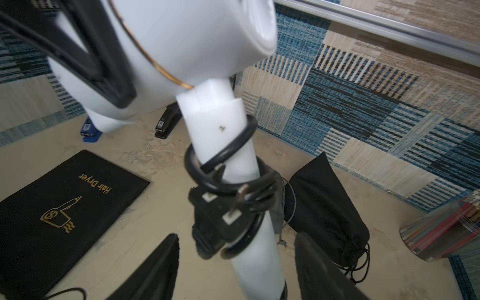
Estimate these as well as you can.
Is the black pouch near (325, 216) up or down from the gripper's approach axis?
down

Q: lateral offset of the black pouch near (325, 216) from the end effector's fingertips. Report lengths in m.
right by 0.204 m

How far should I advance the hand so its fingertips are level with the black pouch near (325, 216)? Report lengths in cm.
22.5 cm

